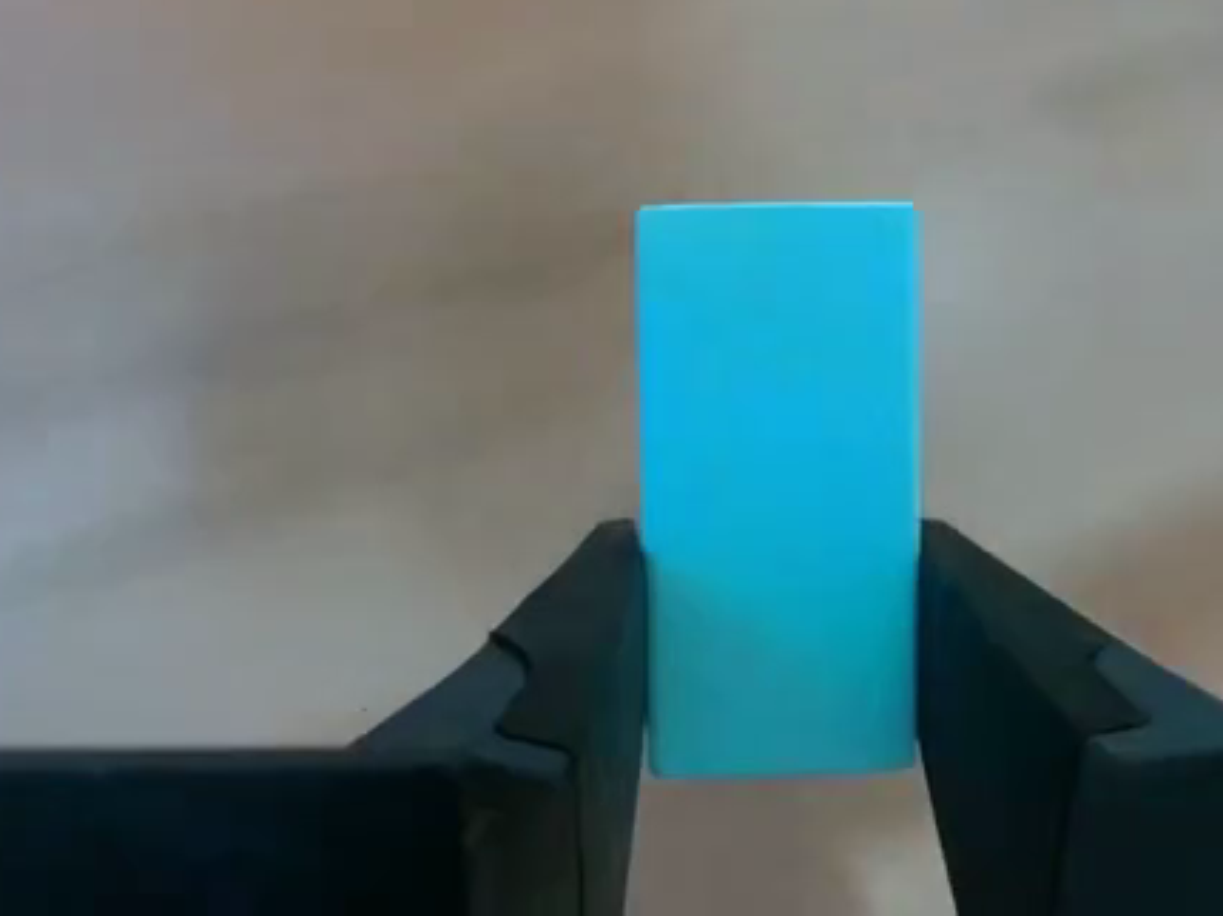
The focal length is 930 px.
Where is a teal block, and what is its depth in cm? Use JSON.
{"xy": [777, 473], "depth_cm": 9.1}
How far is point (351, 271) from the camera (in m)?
0.124
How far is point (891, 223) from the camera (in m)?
0.093
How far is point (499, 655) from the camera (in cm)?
7.3
